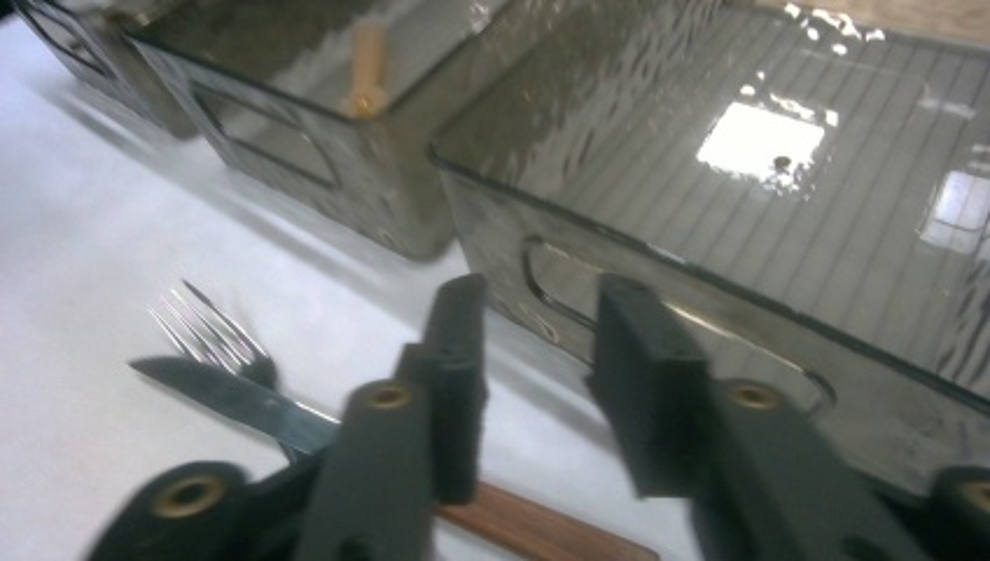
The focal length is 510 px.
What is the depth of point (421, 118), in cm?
16.9
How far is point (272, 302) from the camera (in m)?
0.218
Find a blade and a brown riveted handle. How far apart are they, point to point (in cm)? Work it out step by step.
Blade: pixel (227, 393), depth ≈ 18.7 cm
Brown riveted handle: pixel (524, 527), depth ≈ 14.5 cm
Gap across the image ≈ 11.1 cm
Depth gap = 18.7 − 14.5 = 4.2 cm
Straight-line distance = √(gap across the image² + depth gap²) = √(11.1² + 4.2²) = 11.9 cm
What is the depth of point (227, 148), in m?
0.249
